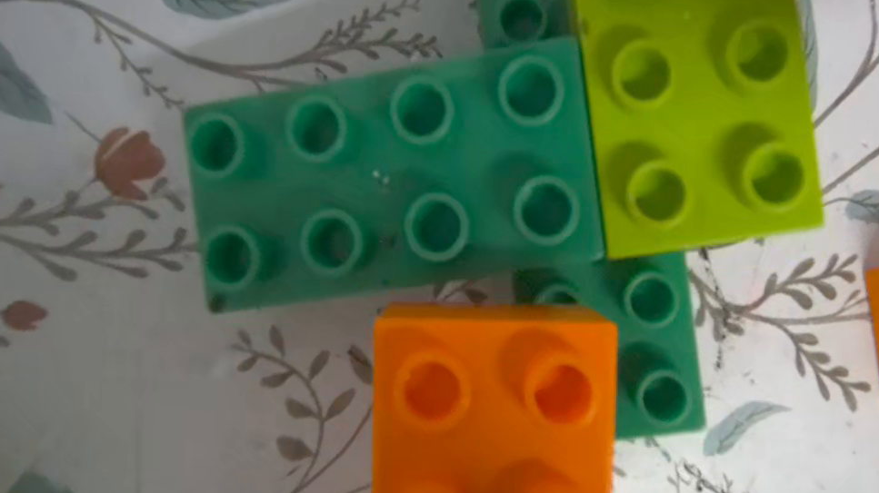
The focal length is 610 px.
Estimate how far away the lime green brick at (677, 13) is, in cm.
9.5
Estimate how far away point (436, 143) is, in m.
0.092
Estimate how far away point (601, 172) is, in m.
0.095
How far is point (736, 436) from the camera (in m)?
0.140
